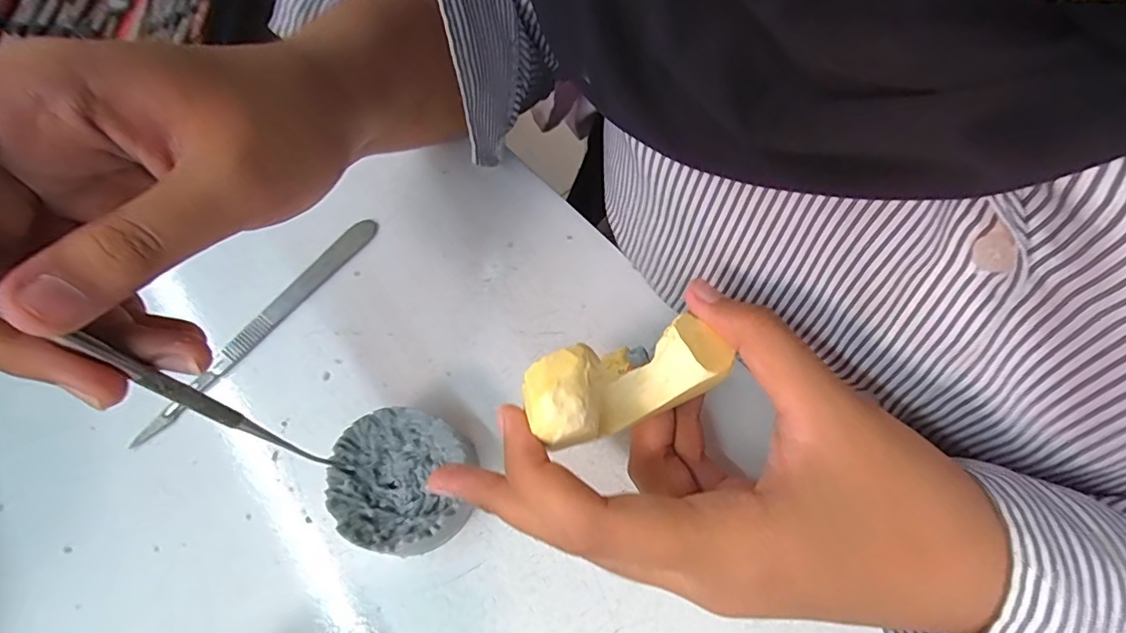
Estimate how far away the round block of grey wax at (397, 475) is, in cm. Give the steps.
Edges: (329, 458), (476, 458)
True size ≈ 5.6 cm
Size in the image = 476 − 329 = 147 px
Focal length ≈ 530 px
Distance = focal length × true size ÷ size in the image = 530 × 5.6 ÷ 147 = 20.2 cm
